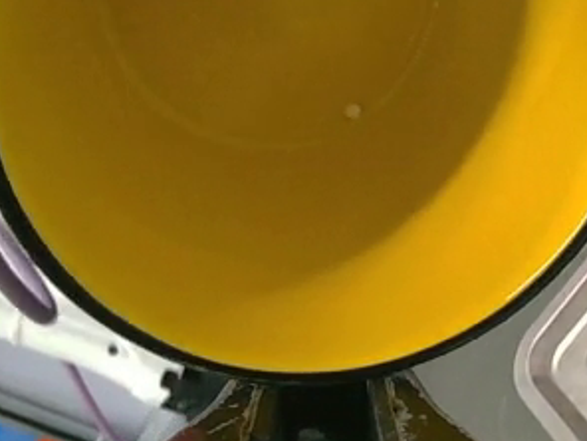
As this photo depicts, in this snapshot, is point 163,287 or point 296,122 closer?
point 163,287

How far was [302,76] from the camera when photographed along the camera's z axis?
14.6cm

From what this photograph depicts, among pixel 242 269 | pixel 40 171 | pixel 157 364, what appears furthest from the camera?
pixel 157 364

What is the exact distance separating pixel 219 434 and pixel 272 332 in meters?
0.022

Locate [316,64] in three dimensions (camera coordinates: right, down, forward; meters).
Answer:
(0.004, -0.029, 0.146)

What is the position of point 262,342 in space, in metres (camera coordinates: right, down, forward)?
(-0.004, 0.018, 0.116)

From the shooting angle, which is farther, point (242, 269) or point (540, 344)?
point (540, 344)

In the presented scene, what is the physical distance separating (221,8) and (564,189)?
6.6cm

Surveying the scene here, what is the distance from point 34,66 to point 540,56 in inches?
2.98

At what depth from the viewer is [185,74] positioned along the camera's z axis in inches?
5.47

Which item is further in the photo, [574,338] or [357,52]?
[574,338]

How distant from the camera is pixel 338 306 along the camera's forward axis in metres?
0.124

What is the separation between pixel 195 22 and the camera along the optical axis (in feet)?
0.447

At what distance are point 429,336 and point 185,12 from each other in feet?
0.223

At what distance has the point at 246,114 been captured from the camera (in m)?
0.146

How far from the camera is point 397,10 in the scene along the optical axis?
0.465ft

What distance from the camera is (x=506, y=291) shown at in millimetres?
112

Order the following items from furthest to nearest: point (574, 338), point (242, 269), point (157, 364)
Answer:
point (157, 364) → point (574, 338) → point (242, 269)

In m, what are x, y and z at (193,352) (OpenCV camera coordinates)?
(-0.014, 0.018, 0.109)

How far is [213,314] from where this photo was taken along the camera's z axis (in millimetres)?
117

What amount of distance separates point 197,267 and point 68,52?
37 millimetres

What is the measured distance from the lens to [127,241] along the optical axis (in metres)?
0.117

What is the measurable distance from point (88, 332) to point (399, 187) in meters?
0.427
